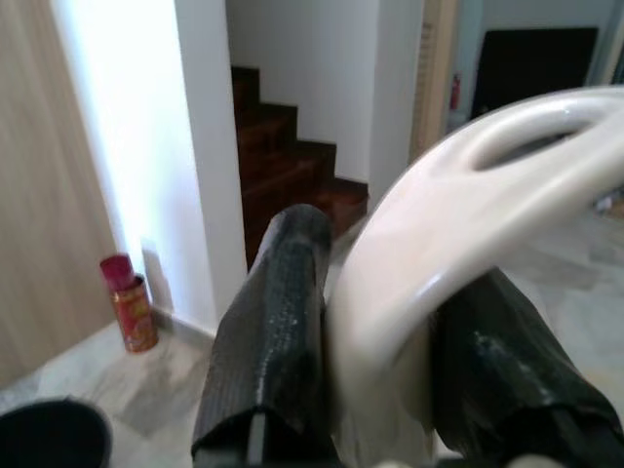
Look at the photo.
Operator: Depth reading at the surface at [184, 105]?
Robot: Roughly 90.2 cm
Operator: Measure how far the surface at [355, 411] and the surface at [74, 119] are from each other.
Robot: Roughly 130.6 cm
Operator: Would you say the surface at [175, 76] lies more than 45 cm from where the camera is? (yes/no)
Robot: Yes
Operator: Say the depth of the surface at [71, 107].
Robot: Roughly 110.4 cm
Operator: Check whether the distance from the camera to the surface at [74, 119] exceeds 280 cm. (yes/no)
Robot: No
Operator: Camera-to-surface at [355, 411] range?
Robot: Roughly 6.2 cm
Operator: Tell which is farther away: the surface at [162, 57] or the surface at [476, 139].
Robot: The surface at [162, 57]
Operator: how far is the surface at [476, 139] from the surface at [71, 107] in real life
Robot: Roughly 130.2 cm
